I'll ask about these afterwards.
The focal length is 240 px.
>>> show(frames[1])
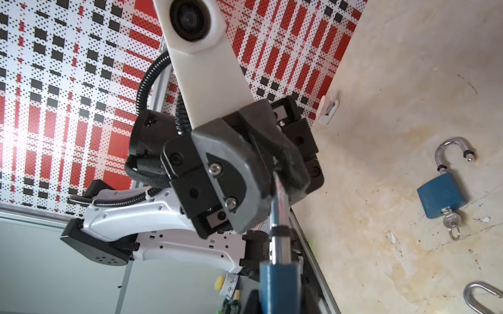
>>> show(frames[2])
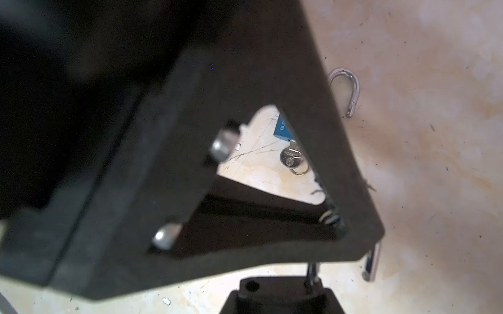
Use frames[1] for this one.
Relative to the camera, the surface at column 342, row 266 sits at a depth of 40 centimetres.
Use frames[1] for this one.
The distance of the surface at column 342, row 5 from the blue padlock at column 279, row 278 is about 76 centimetres.
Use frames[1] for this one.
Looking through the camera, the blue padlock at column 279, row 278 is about 8 centimetres away.
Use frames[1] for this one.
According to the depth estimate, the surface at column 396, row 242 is 31 centimetres from the camera.
